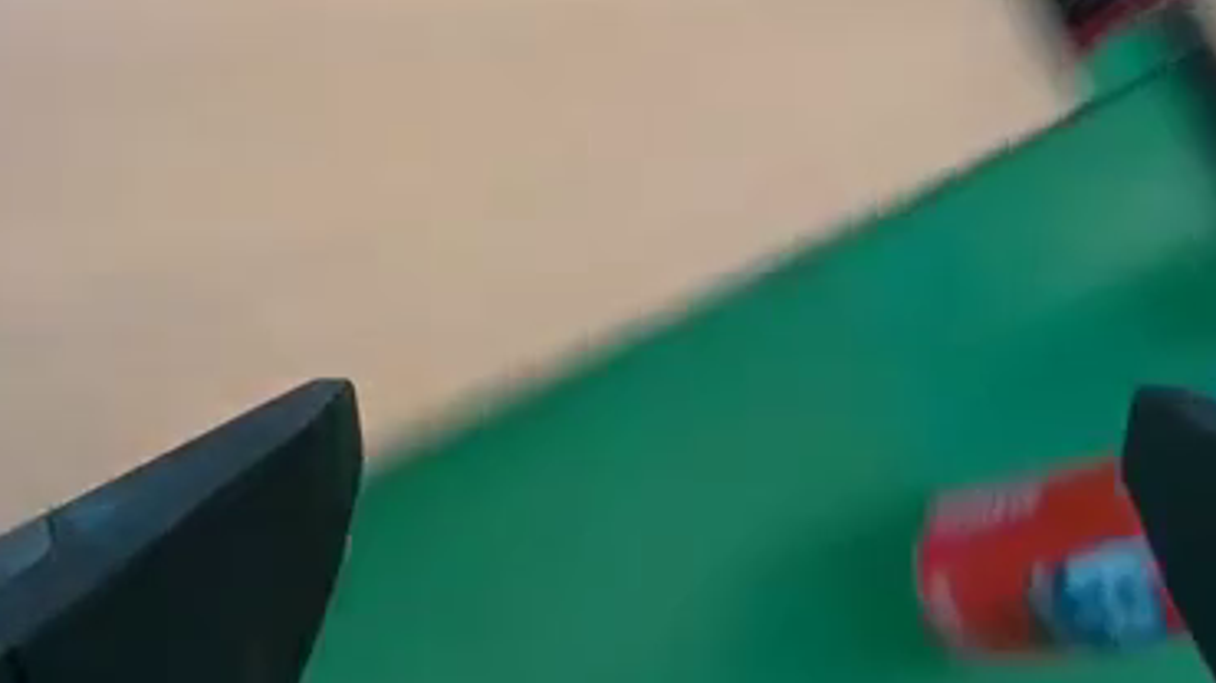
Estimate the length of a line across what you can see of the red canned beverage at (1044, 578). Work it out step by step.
True size ≈ 5.7 cm
Edges: (1025, 480), (1058, 645)
Size in pixels = √((1058 - 1025)² + (645 - 480)²) = 168 px
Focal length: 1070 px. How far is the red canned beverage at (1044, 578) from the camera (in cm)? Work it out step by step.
Distance from the camera = focal length · true size / size in pixels = 1070 · 5.7 / 168 = 36.3 cm
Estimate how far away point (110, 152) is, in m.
0.149
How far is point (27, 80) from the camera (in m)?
0.146
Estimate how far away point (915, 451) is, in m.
0.422
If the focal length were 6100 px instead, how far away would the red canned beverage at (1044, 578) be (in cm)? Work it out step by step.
Distance from the camera = focal length · true size / size in pixels = 6100 · 5.7 / 168 = 207.0 cm
